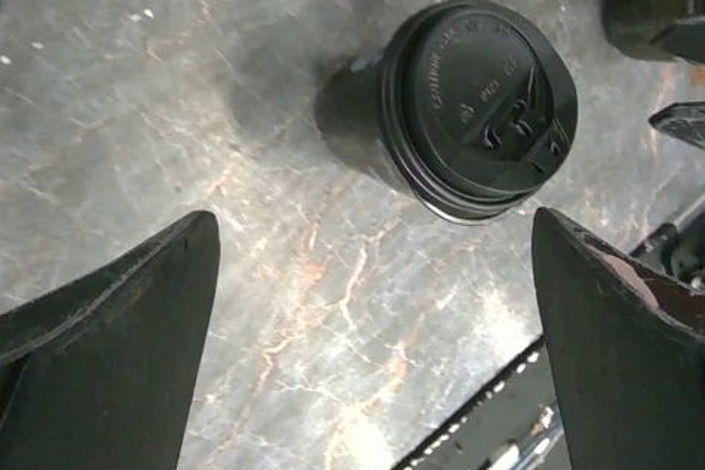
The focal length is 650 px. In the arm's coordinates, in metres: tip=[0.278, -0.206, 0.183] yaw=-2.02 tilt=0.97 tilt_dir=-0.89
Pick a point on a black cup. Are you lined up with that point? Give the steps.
Black cup: pixel (446, 111)
Where the gripper would land if lowered straight down: (176, 174)
Gap right in the image ≈ 0.075 m
Gap up in the image ≈ 0.027 m
Image right, in the arm's axes = (cos(yaw), sin(yaw)) = (cos(-2.02), sin(-2.02)) = (-0.434, -0.901)
Image up, in the arm's axes = (-sin(yaw), cos(yaw)) = (0.901, -0.434)
Move = gap right × image right + gap up × image up = 0.075 × (-0.434, -0.901) + 0.027 × (0.901, -0.434) = (-0.008, -0.079) m
Target = tip + move = (0.278, -0.206) + (-0.008, -0.079) = (0.270, -0.285) m
Distance to move = √((-0.008)² + (-0.079)²) = 0.079 m
Lined up (within 0.02 m)? 0.079 ≥ 0.02, so no
